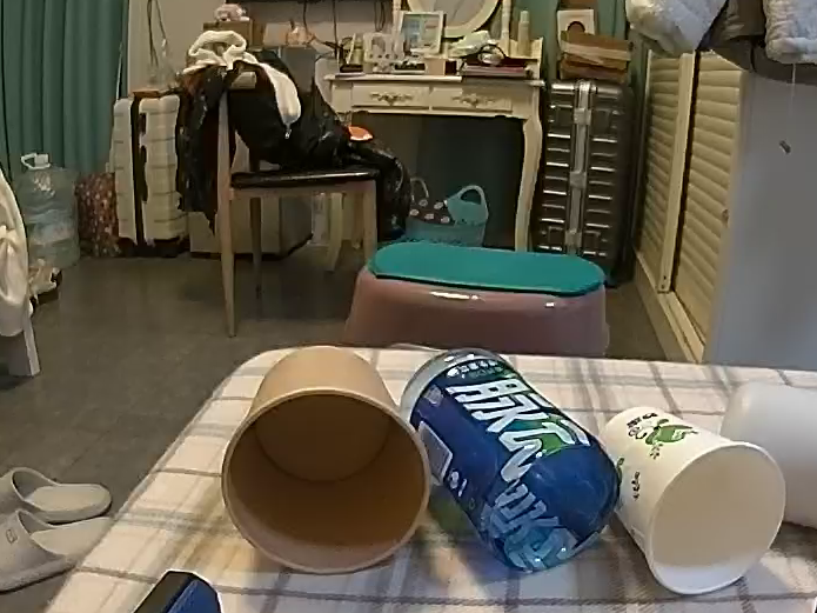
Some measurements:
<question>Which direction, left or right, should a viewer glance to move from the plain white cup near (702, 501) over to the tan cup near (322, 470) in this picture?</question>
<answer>left</answer>
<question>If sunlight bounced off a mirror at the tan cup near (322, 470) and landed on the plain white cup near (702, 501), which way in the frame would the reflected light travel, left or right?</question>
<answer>right</answer>
